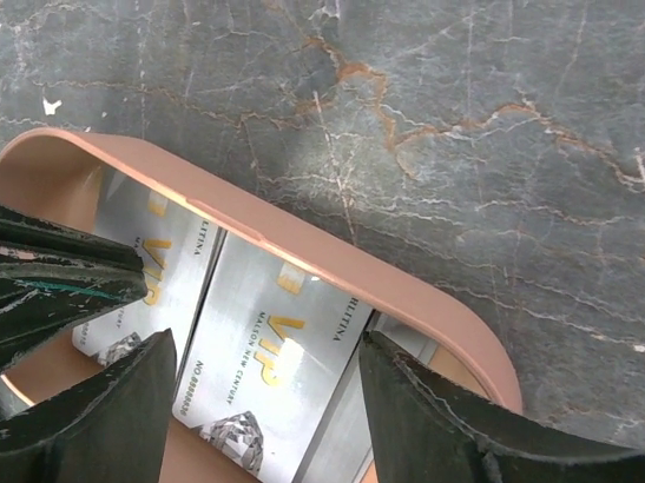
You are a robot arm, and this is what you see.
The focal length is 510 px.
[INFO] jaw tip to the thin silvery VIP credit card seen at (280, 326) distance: 19 mm
